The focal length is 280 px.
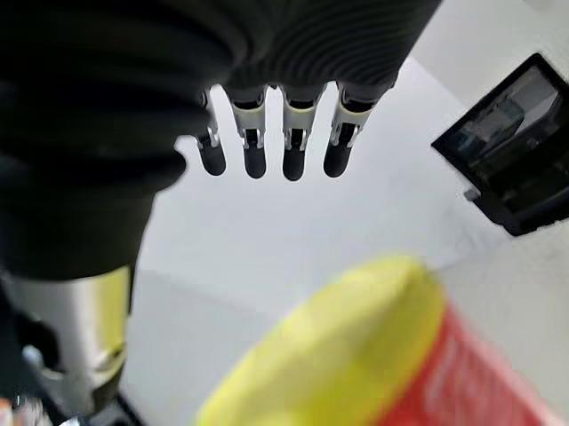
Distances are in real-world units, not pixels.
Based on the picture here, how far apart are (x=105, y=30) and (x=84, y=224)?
0.106ft

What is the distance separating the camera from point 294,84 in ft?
0.283

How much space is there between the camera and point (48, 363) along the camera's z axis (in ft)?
0.216

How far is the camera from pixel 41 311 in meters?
0.060

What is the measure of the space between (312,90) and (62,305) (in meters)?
0.115

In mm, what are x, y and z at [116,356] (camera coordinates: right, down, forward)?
(-41, 34, 74)

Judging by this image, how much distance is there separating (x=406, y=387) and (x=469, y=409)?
1.83 inches

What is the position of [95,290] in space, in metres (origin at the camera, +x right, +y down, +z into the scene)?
(-0.038, 0.014, 0.062)

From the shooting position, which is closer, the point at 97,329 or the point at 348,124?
the point at 97,329

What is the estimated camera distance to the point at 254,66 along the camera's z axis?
77mm

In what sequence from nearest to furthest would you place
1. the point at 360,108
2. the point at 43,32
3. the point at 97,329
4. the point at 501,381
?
the point at 43,32 < the point at 97,329 < the point at 360,108 < the point at 501,381

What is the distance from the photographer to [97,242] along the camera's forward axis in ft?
0.185

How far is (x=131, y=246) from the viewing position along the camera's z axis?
0.063 meters

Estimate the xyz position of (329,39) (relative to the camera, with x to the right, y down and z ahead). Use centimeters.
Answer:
(1.4, -4.7, 7.0)

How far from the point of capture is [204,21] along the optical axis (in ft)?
0.155

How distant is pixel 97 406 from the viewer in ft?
0.254

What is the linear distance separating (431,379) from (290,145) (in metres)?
0.163

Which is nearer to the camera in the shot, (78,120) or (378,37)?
(78,120)

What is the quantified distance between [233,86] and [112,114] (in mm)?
54

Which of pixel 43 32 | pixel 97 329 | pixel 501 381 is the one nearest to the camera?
pixel 43 32

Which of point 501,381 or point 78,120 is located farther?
point 501,381

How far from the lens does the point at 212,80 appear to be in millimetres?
56

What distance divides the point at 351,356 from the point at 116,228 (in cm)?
15.1
